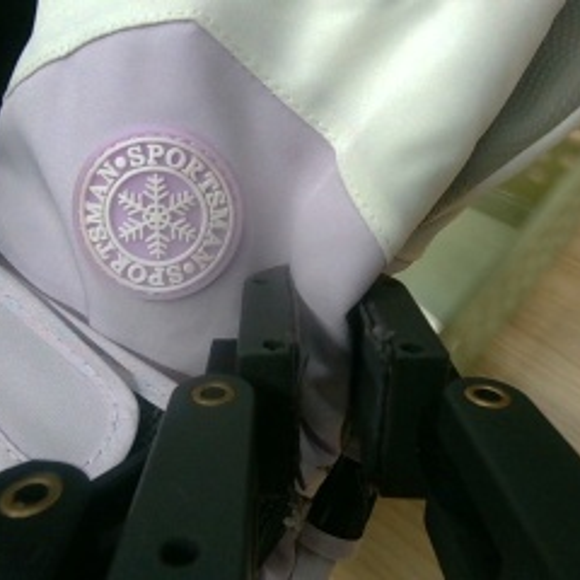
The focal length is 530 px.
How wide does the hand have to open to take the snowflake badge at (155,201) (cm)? 3 cm
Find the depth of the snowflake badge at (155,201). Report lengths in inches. 4 in
